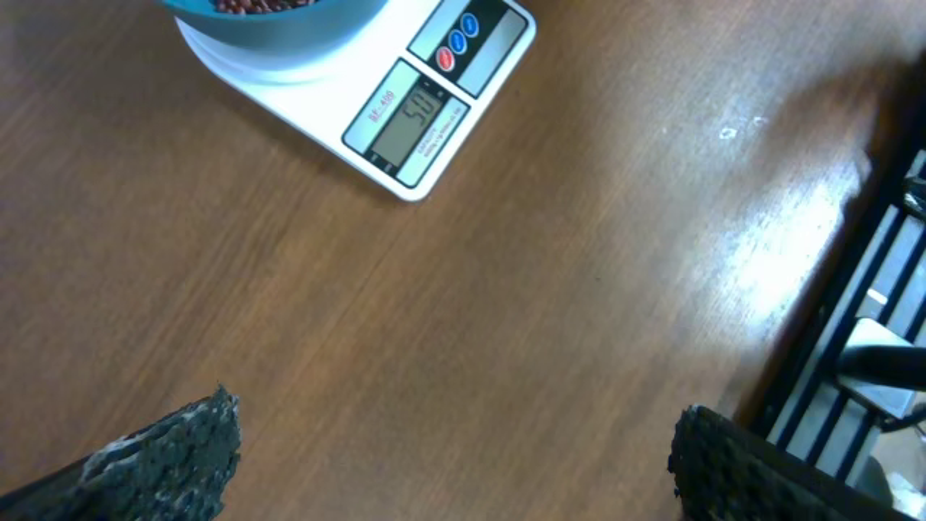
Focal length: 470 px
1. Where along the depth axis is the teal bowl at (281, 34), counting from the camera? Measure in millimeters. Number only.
236
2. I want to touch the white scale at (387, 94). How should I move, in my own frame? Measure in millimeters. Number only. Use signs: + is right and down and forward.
[-48, -36, +243]
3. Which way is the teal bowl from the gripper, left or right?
left
